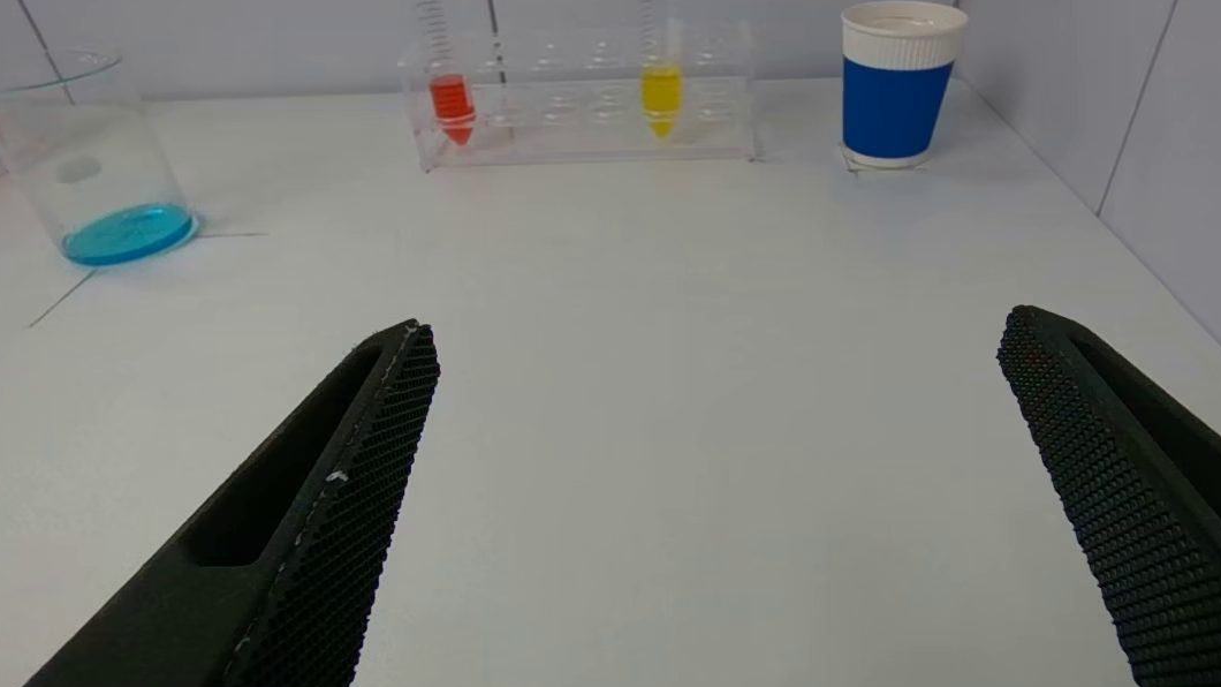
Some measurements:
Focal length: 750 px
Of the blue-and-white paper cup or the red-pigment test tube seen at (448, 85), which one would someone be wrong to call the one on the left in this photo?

The blue-and-white paper cup

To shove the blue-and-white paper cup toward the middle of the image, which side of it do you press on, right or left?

Right

